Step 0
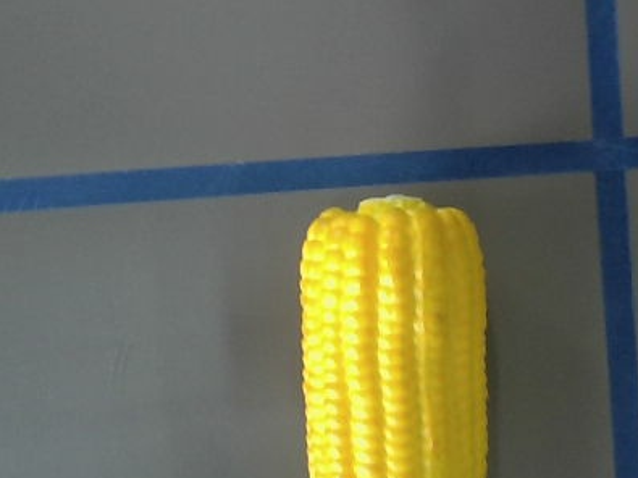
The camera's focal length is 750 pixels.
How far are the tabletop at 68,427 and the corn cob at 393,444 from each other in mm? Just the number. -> 104
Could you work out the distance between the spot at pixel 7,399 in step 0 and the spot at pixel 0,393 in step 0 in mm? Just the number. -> 3
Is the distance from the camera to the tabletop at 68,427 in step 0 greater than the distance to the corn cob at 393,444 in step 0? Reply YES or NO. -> YES
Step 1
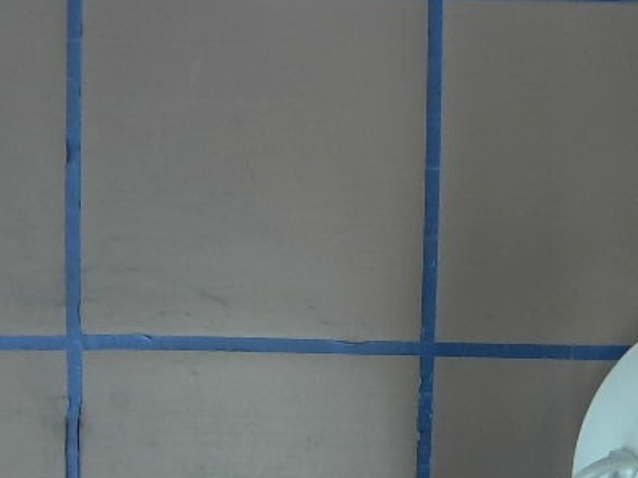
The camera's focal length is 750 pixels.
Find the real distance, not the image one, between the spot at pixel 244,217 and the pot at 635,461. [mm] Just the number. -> 285
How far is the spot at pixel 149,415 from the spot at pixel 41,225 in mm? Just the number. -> 148
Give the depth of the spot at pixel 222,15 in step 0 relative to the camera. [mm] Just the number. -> 230
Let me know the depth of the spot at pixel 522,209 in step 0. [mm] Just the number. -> 231
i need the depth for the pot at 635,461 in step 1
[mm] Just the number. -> 371
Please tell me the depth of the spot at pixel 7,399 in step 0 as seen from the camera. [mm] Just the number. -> 231
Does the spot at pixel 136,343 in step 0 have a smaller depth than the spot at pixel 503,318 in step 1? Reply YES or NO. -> YES
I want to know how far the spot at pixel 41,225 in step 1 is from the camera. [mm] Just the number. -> 519
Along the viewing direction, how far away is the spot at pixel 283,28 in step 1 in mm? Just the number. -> 506
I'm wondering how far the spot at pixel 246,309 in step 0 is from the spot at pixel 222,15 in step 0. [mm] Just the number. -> 89
